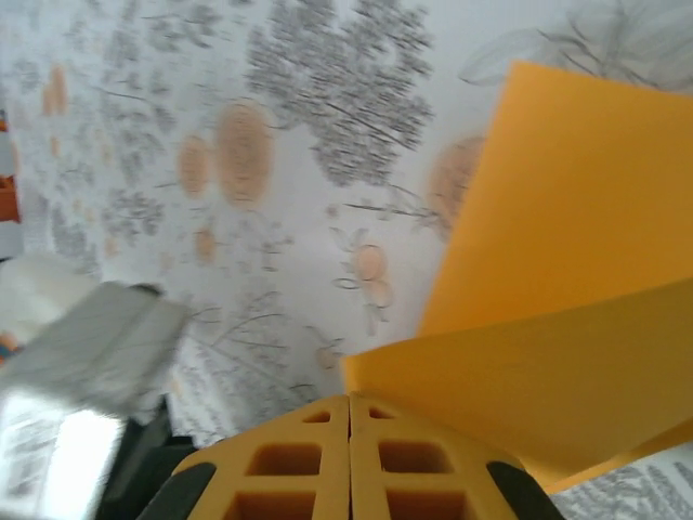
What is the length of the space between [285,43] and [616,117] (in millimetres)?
109

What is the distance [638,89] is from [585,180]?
0.060 feet

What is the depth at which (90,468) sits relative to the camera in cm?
9.3

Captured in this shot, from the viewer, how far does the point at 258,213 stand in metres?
0.17

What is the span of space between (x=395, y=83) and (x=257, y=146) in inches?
2.69

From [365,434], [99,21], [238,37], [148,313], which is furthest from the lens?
[99,21]

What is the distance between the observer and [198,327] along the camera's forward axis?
223 mm

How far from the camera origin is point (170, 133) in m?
0.21

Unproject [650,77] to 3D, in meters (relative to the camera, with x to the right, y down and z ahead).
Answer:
(0.056, -0.034, 0.079)

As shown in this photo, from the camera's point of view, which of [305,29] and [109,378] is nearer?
[109,378]

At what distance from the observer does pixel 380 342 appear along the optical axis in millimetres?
135

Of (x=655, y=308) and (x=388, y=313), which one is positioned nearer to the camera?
(x=655, y=308)

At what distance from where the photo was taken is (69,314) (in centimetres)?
9.3

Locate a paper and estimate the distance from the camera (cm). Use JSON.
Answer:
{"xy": [563, 249], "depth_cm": 8.9}

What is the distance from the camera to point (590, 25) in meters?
0.08

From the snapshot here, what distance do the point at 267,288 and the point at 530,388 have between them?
0.12m

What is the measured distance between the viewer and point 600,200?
8.3 cm

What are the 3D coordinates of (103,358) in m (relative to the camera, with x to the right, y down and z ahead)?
(-0.050, 0.020, 0.087)
